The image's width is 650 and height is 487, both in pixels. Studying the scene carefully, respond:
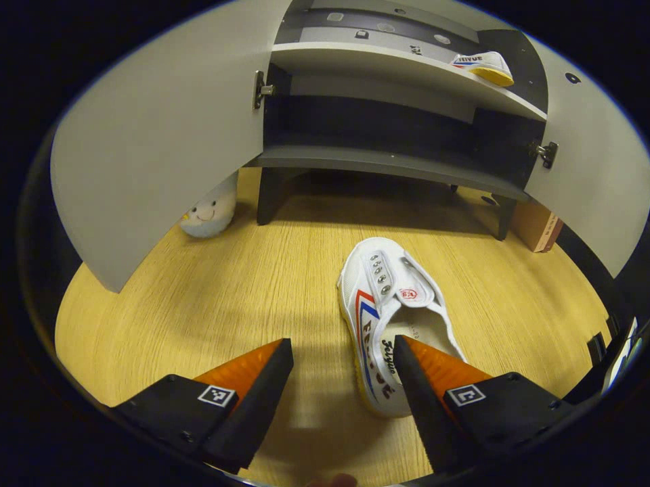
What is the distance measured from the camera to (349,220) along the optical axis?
0.366 metres

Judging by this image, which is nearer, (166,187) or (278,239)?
(166,187)

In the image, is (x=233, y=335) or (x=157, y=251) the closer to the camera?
(x=233, y=335)

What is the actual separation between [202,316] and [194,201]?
0.146 meters

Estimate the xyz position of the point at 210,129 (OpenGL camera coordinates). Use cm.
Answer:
(-9.5, 10.4, -13.5)

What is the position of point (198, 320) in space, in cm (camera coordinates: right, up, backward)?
(-14.2, -9.5, -19.7)

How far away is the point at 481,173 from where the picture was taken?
0.312 meters

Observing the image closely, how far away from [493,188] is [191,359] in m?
0.479

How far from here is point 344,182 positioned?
0.493 meters

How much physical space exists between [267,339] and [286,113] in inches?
20.64

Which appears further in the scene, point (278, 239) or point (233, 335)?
point (278, 239)

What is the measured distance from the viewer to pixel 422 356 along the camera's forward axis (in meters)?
0.106

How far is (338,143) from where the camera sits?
1.159 ft

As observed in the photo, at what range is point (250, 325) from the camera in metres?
0.202

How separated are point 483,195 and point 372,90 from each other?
0.481 m

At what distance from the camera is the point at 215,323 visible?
0.198 metres

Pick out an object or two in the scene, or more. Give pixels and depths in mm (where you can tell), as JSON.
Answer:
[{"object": "wooden floor", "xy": [228, 304], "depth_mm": 219}, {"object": "small white plush toy", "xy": [211, 214], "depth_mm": 280}, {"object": "white shoe", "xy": [387, 318]}, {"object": "cardboard box", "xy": [539, 226]}]

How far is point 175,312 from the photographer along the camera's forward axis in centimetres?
20.0
